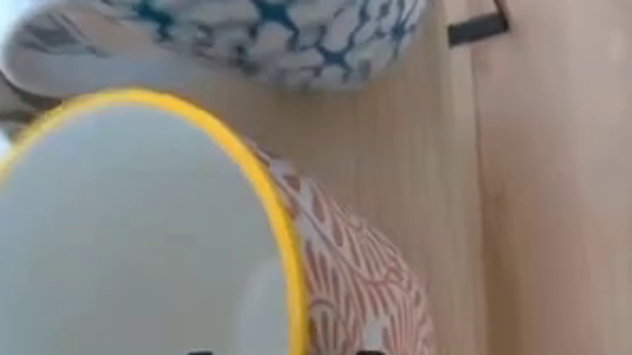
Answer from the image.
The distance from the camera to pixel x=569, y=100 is 347mm.
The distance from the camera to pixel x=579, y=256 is 327mm.
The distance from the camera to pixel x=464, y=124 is 366mm.
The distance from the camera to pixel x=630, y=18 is 344mm.
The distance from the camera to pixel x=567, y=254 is 329mm.
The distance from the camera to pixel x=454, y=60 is 377mm.
